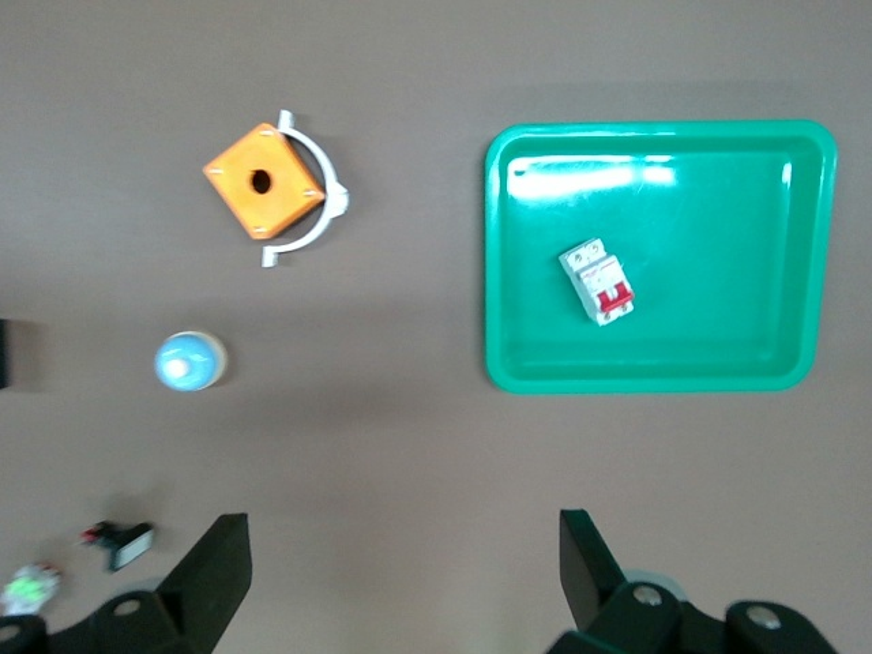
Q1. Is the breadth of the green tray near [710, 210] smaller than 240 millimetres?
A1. no

